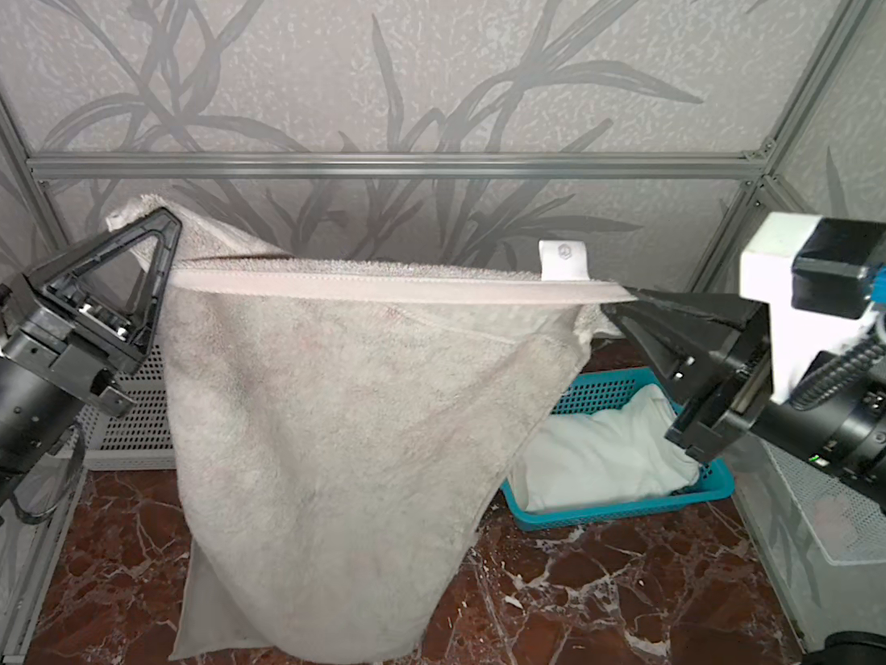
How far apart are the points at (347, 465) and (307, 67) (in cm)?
62.7
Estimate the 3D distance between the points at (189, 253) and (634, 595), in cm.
85.4
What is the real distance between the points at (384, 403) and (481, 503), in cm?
16.3
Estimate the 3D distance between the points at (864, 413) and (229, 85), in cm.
89.2
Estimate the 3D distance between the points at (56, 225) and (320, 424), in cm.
79.1
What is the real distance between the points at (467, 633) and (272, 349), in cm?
60.7
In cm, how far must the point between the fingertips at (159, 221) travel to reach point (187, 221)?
1.5
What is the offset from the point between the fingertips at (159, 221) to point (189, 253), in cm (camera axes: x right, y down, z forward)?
1.4, 1.5, 0.9
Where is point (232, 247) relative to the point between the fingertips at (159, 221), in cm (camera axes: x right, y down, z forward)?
3.6, 0.9, 2.3
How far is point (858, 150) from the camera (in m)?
0.821
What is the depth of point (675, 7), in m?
0.820
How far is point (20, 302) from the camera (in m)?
0.278
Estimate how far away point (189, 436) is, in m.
0.447
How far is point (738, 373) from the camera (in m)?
0.340
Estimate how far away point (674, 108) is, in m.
0.925
